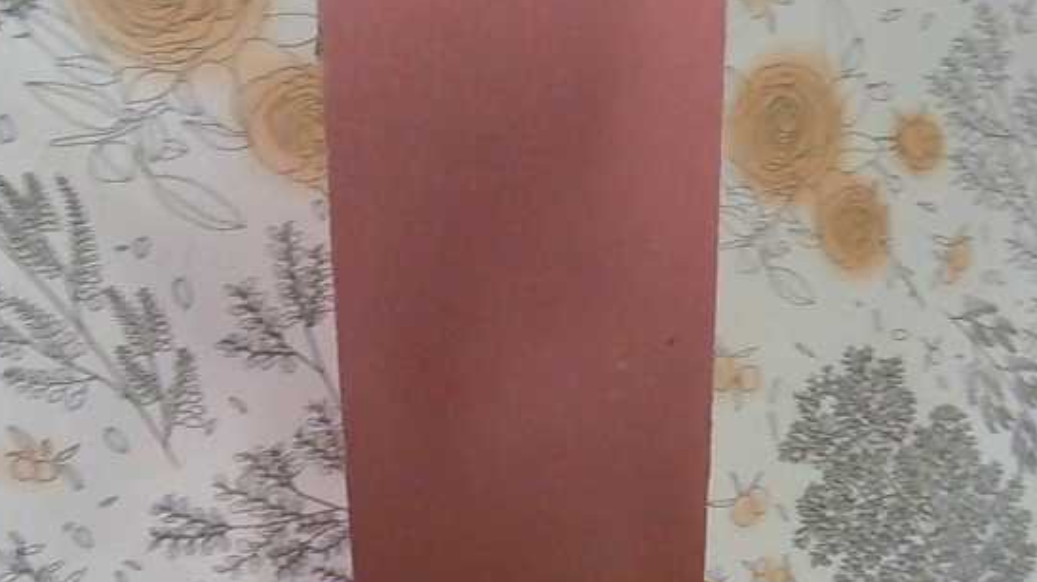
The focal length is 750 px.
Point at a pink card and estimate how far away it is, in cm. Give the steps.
Location: (524, 23)
Opposite edges: (339, 327), (712, 327)
Size in pixels = 712 - 339 = 373 px
True size ≈ 2.7 cm
Depth = focal length · true size / size in pixels = 750 · 2.7 / 373 = 5.4 cm
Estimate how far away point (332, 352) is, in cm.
18.5
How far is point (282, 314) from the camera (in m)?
0.18
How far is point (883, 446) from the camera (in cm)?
26.2
